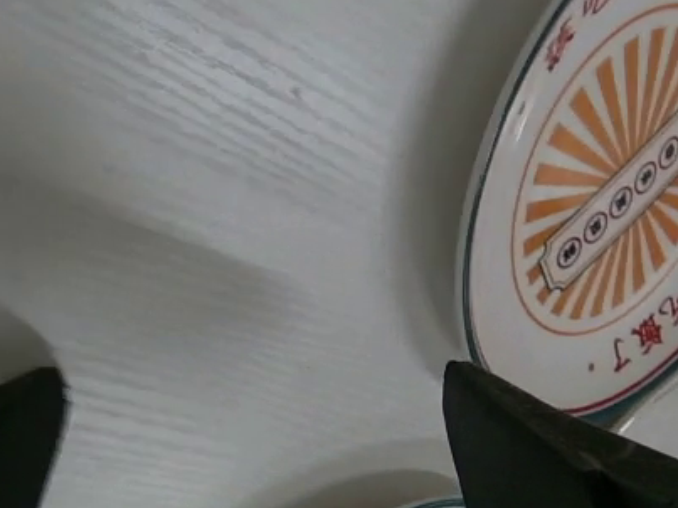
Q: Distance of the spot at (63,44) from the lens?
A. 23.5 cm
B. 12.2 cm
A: B
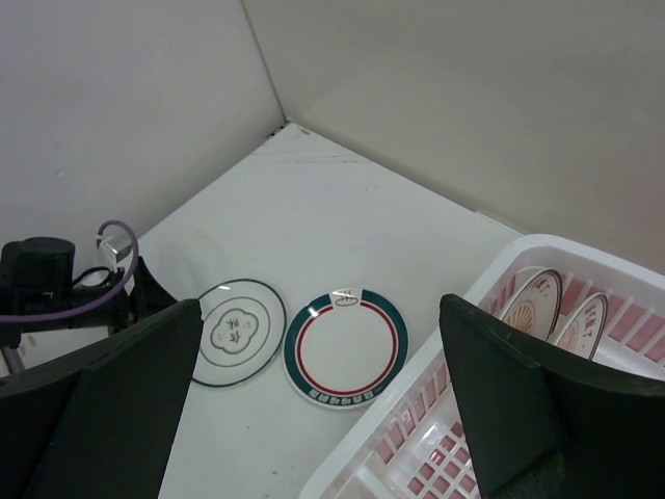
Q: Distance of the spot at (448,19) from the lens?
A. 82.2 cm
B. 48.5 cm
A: B
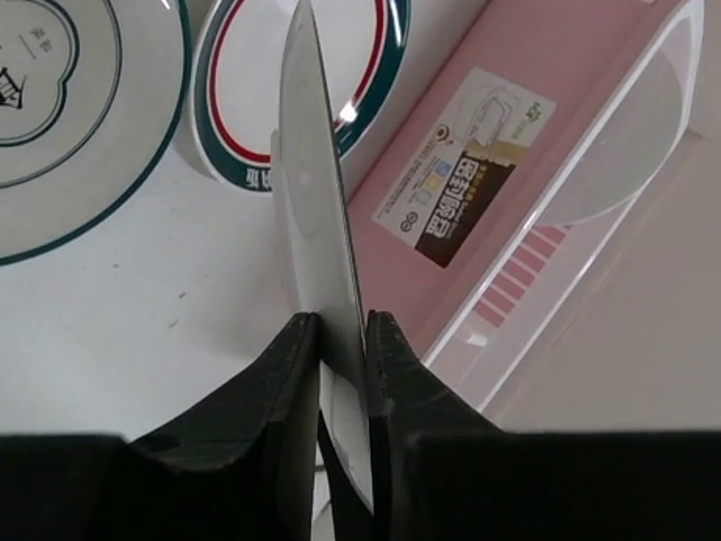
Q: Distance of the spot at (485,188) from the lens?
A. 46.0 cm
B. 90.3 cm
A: A
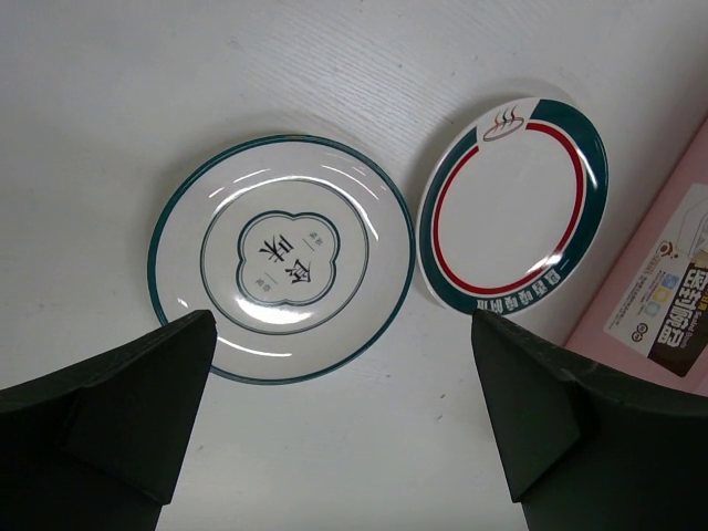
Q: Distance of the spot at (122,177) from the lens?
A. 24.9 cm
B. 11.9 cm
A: A
